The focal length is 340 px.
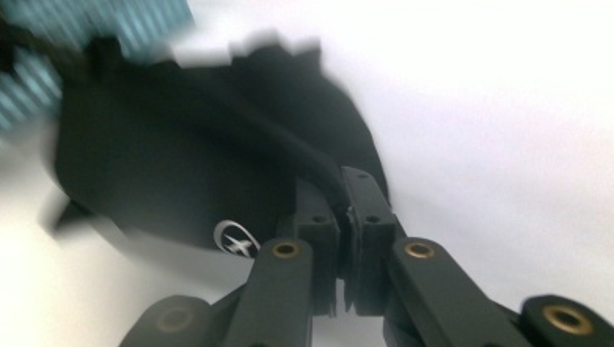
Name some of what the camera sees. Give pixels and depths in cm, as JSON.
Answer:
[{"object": "black garment", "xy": [204, 157], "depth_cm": 13.9}, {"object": "small white logo", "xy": [236, 239], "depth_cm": 13.3}]

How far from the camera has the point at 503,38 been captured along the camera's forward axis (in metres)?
0.265

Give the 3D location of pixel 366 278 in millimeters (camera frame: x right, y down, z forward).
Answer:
(13, 24, 77)

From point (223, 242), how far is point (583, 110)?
20.9 centimetres

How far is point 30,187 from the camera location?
0.999ft

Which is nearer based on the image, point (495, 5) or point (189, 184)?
point (189, 184)

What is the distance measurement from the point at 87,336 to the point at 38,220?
138 mm

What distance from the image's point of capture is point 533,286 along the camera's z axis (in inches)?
5.51

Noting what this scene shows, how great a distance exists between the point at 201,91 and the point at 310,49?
222 millimetres

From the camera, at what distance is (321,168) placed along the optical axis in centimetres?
10.9

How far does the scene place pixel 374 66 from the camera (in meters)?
0.285

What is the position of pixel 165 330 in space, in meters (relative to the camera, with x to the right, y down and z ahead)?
(-0.022, 0.025, 0.053)

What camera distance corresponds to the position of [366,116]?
0.800ft

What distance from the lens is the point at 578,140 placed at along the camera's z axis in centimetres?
18.3

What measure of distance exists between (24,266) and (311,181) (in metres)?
0.245

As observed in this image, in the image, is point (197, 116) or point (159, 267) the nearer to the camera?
point (197, 116)

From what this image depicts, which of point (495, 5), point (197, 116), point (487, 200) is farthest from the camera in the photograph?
point (495, 5)

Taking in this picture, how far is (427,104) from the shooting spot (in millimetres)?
235
